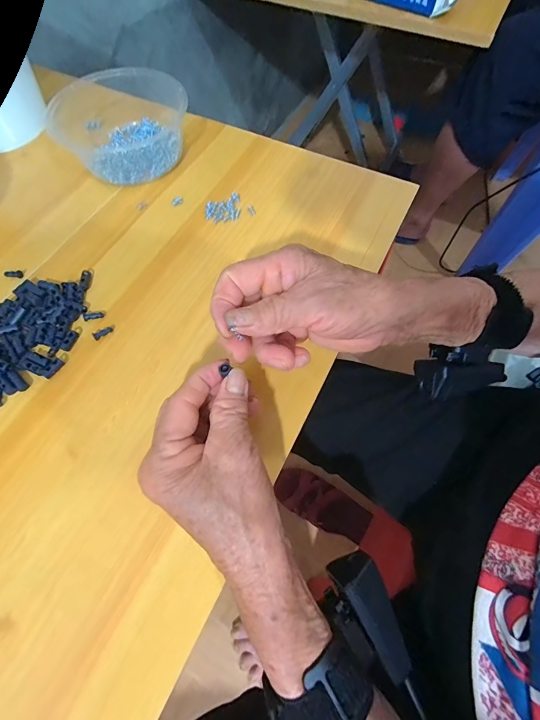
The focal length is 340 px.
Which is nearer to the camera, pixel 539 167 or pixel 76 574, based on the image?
pixel 76 574

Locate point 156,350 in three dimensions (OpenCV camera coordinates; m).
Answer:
(-0.096, -0.008, 0.286)

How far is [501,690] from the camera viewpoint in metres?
0.198

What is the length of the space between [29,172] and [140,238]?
173mm

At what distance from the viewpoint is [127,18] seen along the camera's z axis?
0.553 metres

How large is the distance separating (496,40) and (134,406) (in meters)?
0.746

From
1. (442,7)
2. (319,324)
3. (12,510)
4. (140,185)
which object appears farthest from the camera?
(442,7)

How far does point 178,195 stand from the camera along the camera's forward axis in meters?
0.359

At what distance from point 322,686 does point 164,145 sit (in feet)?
1.560

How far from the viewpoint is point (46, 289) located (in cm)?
30.5

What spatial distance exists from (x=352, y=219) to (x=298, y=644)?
34.7cm

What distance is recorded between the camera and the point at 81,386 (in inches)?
10.67

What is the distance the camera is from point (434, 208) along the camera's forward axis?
810 mm

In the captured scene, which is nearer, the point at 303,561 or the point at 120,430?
the point at 120,430

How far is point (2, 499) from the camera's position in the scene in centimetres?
23.6

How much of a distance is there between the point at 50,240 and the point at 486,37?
2.197 feet

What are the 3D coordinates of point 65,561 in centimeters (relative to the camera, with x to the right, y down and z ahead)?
(-13.4, 13.2, 22.1)

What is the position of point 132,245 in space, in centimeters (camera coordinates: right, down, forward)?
(-13.7, -11.5, 33.6)

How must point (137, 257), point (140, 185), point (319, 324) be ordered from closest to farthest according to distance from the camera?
point (319, 324) < point (137, 257) < point (140, 185)

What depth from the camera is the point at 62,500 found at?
0.236m

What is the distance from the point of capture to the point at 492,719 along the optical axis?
0.197m

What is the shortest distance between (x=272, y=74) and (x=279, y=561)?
1.181 m
